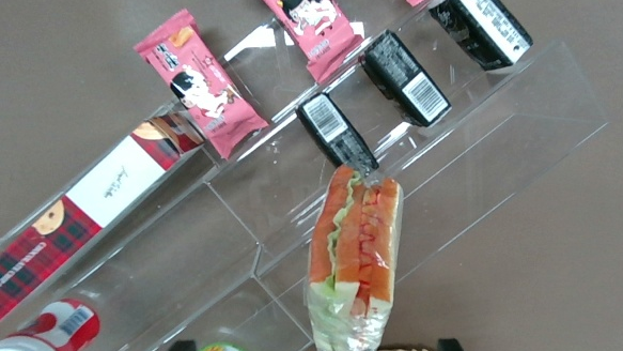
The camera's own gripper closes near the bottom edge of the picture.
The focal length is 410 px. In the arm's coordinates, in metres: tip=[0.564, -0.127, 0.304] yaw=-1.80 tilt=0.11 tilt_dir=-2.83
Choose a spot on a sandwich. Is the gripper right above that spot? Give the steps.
Sandwich: pixel (356, 259)
Going straight down, the gripper lands at: (321, 276)
Error right in the picture ≈ 0.018 m
Error up in the picture ≈ 0.005 m
Picture right, in the arm's axes = (cos(yaw), sin(yaw)) = (cos(-1.80), sin(-1.80)) = (-0.227, -0.974)
Picture up, in the arm's axes = (-sin(yaw), cos(yaw)) = (0.974, -0.227)
Move = error right × picture right + error up × picture up = 0.018 × (-0.227, -0.974) + 0.005 × (0.974, -0.227) = (0.001, -0.019) m
New position = tip + move = (0.564, -0.127) + (0.001, -0.019) = (0.565, -0.146) m
Length of the move = √(0.001² + (-0.019)²) = 0.019 m
Lined up (within 0.02 m)? 0.019 < 0.02, so yes
